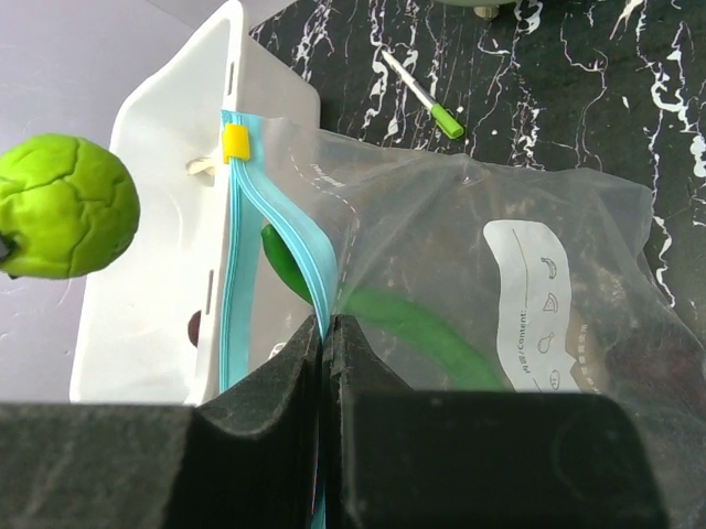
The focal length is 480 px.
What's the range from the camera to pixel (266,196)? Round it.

17 cm

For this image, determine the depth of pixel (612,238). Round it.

32 cm

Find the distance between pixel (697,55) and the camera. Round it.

31 cm

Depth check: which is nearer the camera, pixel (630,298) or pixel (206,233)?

pixel (630,298)

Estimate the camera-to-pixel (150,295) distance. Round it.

65 cm

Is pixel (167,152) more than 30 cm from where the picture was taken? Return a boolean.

true

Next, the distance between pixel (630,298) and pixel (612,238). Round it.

4 cm

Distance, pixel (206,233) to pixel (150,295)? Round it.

12 cm

